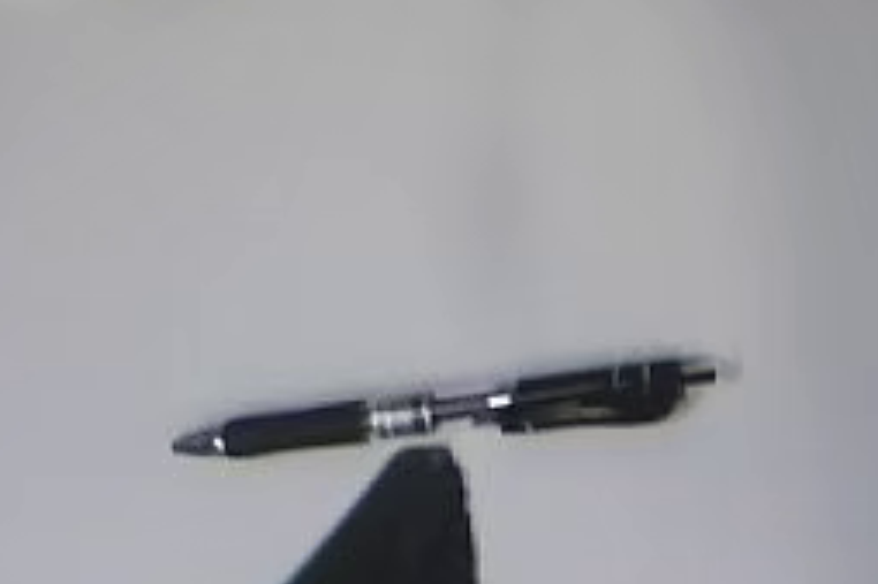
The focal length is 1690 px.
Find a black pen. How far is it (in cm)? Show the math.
Position in the image: (630, 392)
Endpoints: (200, 429), (706, 386)
Apparent span = sqrt((706 - 200)^2 + (429 - 386)^2) = 508 px
Actual span ≈ 13.6 cm
Depth = focal length * actual span / apparent span = 1690 * 13.6 / 508 = 45.2 cm
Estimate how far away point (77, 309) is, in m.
0.474
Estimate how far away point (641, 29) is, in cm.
45.8
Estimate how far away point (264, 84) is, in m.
0.477
